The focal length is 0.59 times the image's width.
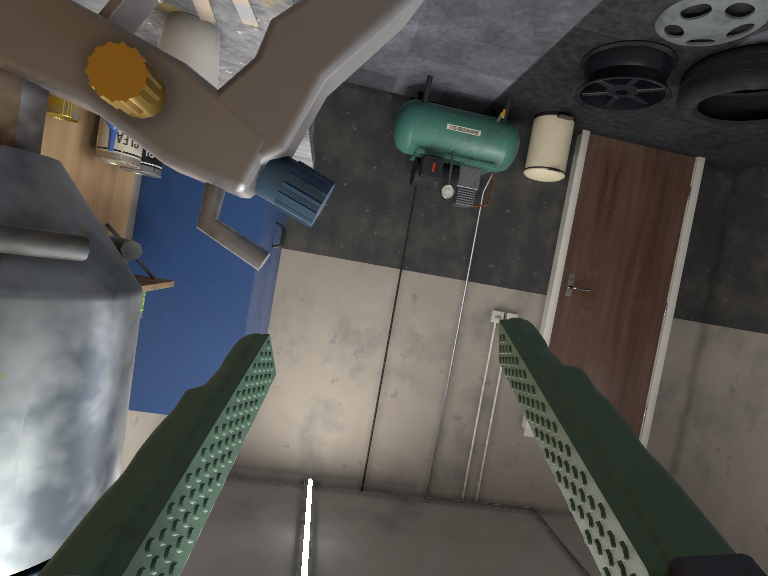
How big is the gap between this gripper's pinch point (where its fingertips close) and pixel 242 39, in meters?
0.678

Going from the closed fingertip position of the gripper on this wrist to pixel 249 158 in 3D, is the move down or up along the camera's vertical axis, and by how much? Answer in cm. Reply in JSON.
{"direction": "up", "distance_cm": 6.5}

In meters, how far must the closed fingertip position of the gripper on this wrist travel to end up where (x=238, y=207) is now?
1.680

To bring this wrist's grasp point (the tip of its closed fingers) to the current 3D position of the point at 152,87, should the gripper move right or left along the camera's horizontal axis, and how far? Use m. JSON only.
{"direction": "left", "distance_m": 0.070}

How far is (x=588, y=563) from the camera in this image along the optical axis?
8.855 ft

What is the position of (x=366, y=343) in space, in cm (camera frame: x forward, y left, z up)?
(303.4, 11.5, -36.4)

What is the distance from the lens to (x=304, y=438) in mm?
3021

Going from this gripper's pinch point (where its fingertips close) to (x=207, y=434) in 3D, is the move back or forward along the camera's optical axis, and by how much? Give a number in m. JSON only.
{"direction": "back", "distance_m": 0.058}

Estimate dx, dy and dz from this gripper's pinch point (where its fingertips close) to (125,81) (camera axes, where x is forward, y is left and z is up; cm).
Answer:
(-3.4, 7.5, 8.1)

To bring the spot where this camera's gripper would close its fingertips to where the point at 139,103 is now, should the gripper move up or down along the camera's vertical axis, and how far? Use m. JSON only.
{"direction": "up", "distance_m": 0.077}

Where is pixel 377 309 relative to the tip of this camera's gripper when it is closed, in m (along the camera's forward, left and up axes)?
(2.862, 0.043, -0.119)

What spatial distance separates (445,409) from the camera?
3.132 meters

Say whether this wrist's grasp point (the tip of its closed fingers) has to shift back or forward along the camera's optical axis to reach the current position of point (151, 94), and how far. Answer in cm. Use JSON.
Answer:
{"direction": "back", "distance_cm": 2.8}

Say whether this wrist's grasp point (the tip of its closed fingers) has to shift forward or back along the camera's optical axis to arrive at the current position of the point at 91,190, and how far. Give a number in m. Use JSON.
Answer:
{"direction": "forward", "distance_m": 1.163}

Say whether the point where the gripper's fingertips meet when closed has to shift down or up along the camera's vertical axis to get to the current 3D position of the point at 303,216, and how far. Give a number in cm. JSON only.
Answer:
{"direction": "up", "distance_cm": 4.7}

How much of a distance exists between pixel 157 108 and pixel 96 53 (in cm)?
2.1

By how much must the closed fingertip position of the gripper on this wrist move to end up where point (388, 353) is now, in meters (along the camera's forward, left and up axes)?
(2.890, -0.029, -0.412)

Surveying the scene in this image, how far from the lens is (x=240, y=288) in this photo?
1.744 m

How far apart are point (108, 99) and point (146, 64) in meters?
0.015

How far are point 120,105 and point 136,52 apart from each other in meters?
0.016
